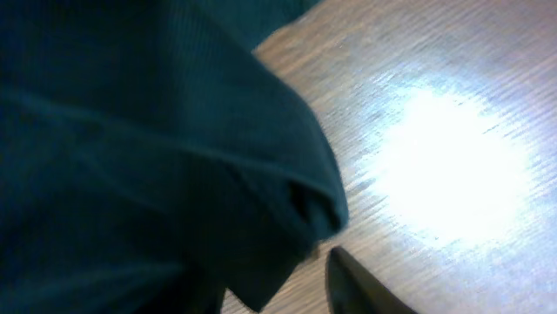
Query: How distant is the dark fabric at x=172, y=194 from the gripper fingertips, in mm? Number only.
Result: 40
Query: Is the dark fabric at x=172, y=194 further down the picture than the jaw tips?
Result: no
